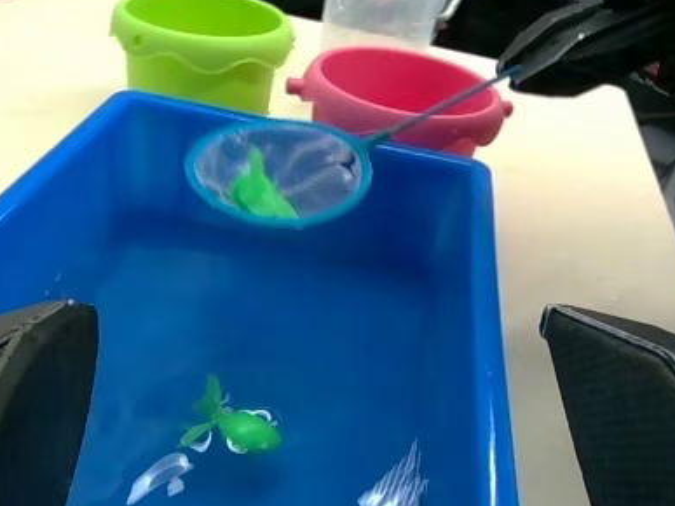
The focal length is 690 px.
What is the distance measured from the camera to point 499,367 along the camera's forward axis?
207 mm

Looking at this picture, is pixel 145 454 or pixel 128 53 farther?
pixel 128 53

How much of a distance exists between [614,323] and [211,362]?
0.679 feet

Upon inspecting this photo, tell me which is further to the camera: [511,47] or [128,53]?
[128,53]

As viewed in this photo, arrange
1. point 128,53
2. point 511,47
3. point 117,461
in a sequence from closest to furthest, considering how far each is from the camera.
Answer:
1. point 117,461
2. point 511,47
3. point 128,53

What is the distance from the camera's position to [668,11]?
0.287 m

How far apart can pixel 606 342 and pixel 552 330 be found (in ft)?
0.052

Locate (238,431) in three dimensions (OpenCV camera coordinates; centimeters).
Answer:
(-3.6, 6.4, 23.9)

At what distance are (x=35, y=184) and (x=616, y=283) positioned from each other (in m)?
0.272

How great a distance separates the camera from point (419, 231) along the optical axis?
33.1cm

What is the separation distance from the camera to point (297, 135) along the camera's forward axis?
29.8 centimetres

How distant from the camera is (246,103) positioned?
16.74 inches

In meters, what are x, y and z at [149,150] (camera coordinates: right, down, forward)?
(-0.096, -0.052, 0.345)

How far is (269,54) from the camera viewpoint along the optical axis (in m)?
0.407

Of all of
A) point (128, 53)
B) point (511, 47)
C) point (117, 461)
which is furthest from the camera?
point (128, 53)

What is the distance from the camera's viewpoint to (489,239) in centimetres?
27.0

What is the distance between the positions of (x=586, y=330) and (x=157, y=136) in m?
0.289

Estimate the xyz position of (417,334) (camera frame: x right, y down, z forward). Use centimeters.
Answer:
(3.6, 3.7, 31.0)

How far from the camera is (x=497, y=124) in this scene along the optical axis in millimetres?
287

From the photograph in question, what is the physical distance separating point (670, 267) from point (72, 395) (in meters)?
0.334

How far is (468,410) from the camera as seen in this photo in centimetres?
20.1
